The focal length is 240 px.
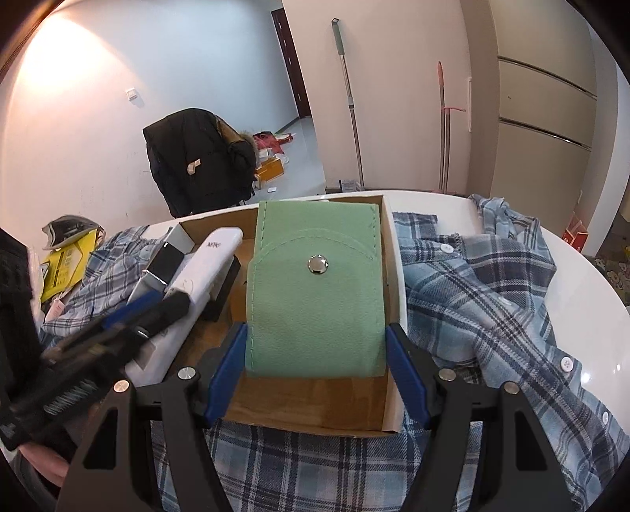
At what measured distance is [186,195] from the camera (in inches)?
51.45

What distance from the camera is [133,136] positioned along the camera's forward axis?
126.9cm

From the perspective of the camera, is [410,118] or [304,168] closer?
[410,118]

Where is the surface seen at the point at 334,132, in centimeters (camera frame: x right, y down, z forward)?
(12.3, -79.3, 131.0)

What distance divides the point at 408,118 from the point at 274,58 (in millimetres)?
3124

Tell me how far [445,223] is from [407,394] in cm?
20.9

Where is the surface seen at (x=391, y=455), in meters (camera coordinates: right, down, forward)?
(0.046, 0.115, 0.105)

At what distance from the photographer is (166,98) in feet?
4.73

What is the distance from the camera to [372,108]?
112.5 cm

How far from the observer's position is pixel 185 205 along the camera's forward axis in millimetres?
1353

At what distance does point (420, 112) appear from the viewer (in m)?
1.05

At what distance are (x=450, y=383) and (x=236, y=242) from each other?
17.9 centimetres

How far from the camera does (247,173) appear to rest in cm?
131.9

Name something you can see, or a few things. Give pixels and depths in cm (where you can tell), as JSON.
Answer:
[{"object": "matt brown cardboard box", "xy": [315, 409], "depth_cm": 13.6}, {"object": "glossy white table", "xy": [566, 283]}]

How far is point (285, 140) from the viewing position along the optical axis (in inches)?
110.29

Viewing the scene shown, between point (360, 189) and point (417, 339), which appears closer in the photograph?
point (417, 339)

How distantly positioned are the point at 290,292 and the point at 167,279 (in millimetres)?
156

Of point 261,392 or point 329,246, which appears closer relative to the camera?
point 329,246
